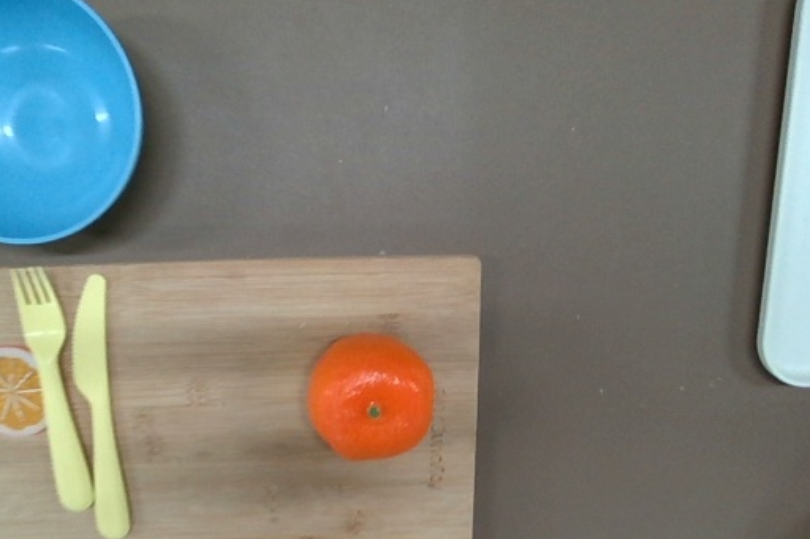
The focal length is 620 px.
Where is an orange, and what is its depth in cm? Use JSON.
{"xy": [370, 383], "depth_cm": 33.8}
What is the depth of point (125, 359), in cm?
38.5
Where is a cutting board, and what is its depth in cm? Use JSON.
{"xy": [250, 517], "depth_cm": 41.1}
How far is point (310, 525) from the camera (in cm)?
41.4
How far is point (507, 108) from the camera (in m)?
0.375
